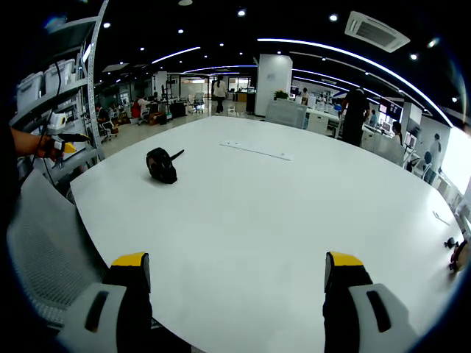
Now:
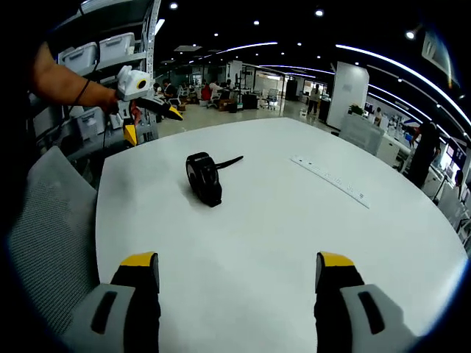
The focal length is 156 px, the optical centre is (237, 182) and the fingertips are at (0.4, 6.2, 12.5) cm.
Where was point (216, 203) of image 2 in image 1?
[174, 180]
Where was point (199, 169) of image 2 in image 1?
[159, 158]
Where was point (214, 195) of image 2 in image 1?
[172, 174]
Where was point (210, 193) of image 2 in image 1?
[169, 174]
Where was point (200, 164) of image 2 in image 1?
[158, 155]
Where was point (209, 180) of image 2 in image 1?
[167, 164]
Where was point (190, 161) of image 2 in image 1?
[150, 155]
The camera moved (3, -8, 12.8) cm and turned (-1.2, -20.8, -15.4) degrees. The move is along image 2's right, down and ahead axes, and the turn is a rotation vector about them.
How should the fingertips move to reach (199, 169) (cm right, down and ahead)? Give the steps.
Match in image 1: (159, 158)
Lens distortion: too large to triangulate
Depth by eye ≈ 27.5 cm
Right of the camera ≈ -6.9 cm
Down from the camera ≈ -2.3 cm
Offset = (right, down, depth) − fingertips = (-6.9, -2.3, 27.5) − (0.4, 6.2, 12.5) = (-7.3, -8.5, 15.0) cm
Would the fingertips close on that exact spot? no
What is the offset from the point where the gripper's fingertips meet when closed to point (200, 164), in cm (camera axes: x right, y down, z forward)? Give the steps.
Match in image 1: (158, 155)
Lens distortion: too large to triangulate
Depth by eye ≈ 27.9 cm
Right of the camera ≈ -6.8 cm
Down from the camera ≈ -3.3 cm
Offset = (right, down, depth) − fingertips = (-6.8, -3.3, 27.9) − (0.4, 6.2, 12.5) = (-7.2, -9.5, 15.4) cm
Would the fingertips close on that exact spot? no
